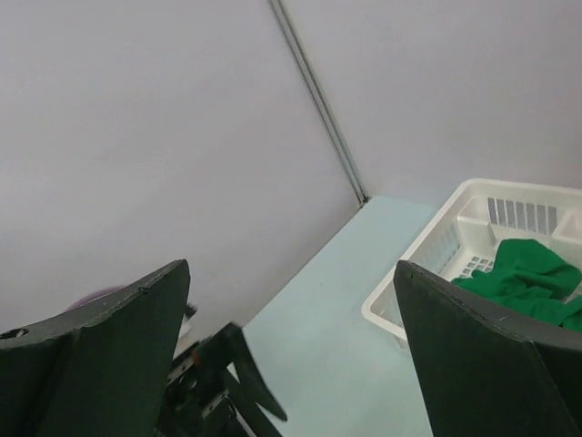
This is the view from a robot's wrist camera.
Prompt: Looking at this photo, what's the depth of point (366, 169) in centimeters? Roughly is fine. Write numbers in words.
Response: one hundred thirteen centimetres

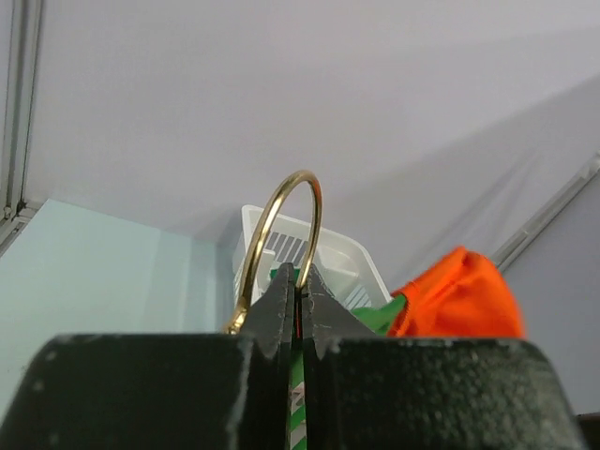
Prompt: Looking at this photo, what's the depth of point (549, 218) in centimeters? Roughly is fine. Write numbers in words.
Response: ninety-seven centimetres

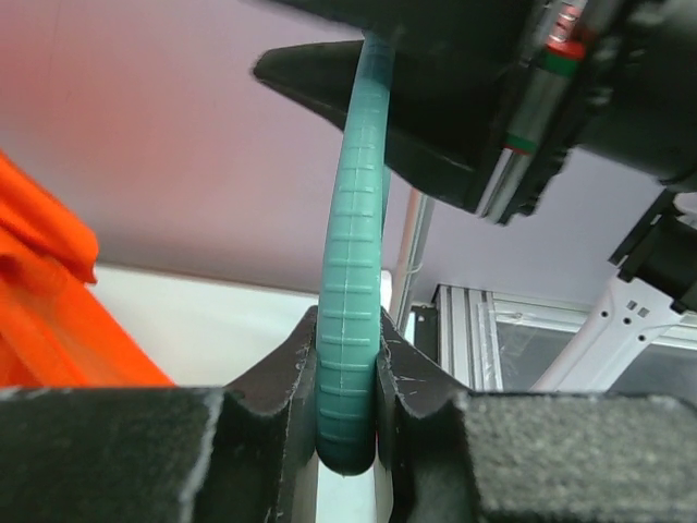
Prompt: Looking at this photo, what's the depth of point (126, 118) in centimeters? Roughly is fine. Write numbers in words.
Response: fifty-six centimetres

